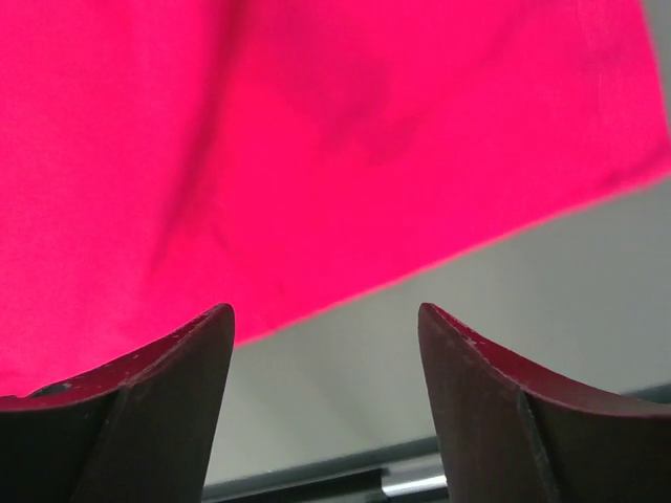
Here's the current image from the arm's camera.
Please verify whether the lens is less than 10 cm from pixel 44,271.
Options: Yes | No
No
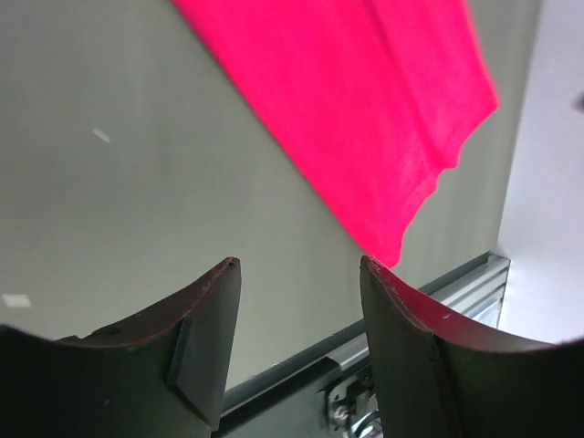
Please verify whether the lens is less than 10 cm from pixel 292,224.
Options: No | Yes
No
